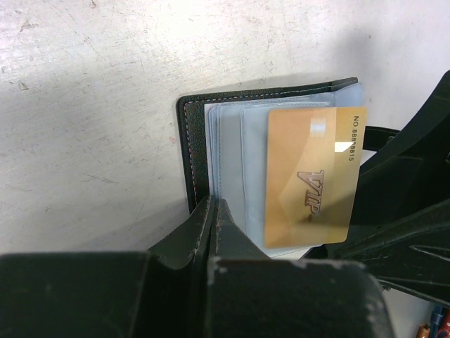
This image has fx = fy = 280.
gap fingertips the tan credit card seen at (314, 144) (centimeters): 6.4
the black card holder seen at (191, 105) depth along approach from the jaw tips (centimeters): 2.8
